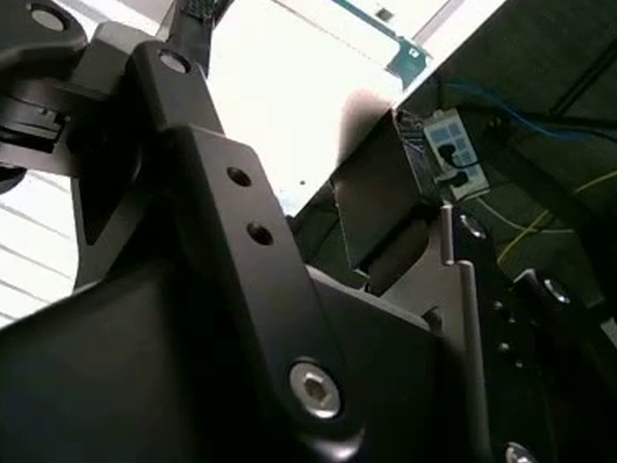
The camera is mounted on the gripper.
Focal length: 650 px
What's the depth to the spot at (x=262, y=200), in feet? About 0.3 feet
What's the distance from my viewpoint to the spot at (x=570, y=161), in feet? About 4.6 feet
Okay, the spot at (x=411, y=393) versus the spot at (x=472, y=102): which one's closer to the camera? The spot at (x=411, y=393)
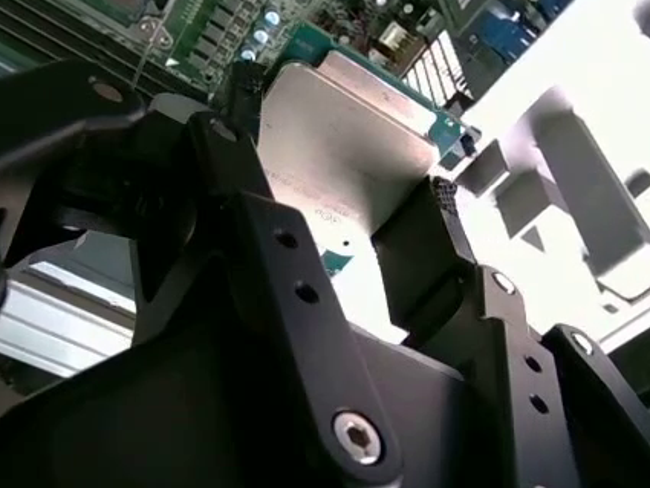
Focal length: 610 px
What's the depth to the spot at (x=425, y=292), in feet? About 0.5 feet
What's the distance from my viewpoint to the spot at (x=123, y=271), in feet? About 1.0 feet
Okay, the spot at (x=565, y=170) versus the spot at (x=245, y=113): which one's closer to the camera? The spot at (x=245, y=113)
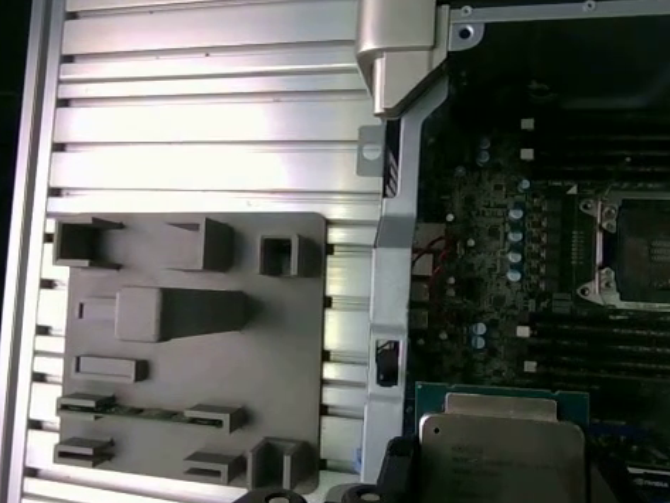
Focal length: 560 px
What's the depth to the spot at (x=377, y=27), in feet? About 0.8 feet
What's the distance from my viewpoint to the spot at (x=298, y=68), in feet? About 1.4 feet
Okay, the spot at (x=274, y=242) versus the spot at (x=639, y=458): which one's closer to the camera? The spot at (x=639, y=458)
